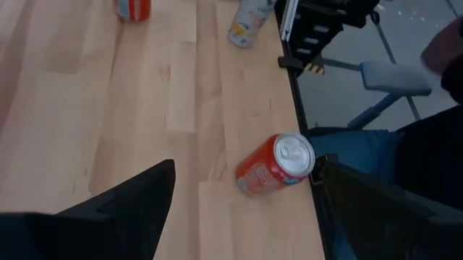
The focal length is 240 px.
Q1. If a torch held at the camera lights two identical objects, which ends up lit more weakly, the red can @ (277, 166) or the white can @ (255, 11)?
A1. The white can.

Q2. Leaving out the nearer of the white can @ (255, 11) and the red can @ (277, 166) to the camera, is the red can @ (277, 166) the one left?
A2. No.

